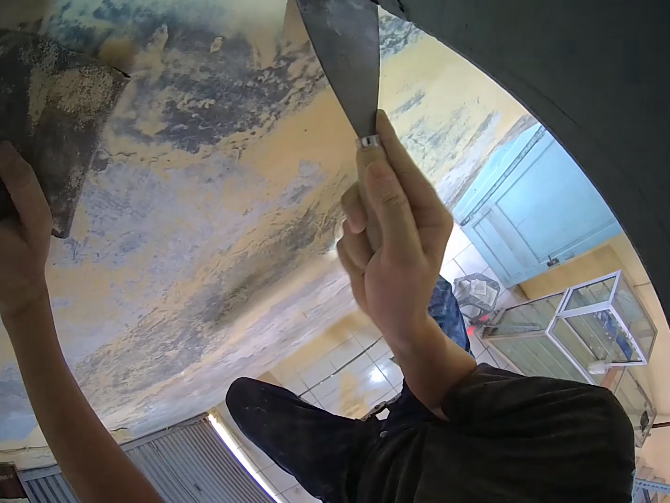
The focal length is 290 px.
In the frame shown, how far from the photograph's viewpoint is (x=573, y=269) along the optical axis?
1.677m

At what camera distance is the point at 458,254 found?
106.13 inches

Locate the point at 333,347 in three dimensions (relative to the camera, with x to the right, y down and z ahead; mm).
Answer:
(-17, 787, 2290)

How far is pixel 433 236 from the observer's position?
0.187m

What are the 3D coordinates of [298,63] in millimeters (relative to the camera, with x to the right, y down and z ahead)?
(-31, -151, 196)

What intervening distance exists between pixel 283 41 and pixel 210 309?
464 mm

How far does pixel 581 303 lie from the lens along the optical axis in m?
1.281

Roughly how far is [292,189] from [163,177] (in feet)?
0.576

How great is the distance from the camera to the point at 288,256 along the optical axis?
0.541m

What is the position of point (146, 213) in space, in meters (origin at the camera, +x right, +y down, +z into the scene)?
(-0.172, -0.035, 0.221)

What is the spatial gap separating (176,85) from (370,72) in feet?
0.441

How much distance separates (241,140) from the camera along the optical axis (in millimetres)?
235

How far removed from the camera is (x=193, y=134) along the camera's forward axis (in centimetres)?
19.3

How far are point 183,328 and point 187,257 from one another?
234 mm

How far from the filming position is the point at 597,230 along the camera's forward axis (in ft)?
4.381

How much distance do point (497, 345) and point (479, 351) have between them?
9.96 inches

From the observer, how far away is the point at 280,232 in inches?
17.20

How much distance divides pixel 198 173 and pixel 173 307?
262mm

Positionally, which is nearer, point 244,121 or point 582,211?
point 244,121
